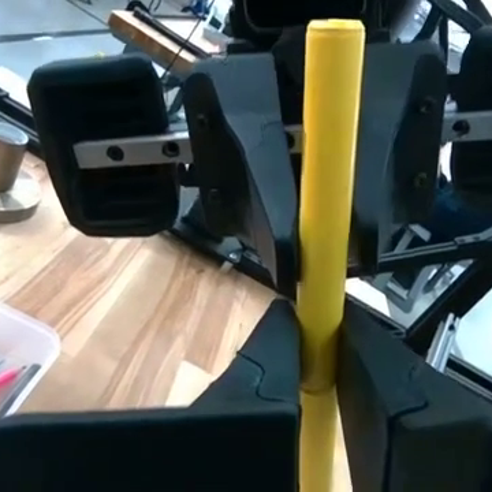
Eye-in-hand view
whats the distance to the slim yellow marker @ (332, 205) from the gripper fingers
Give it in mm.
Approx. 39 mm
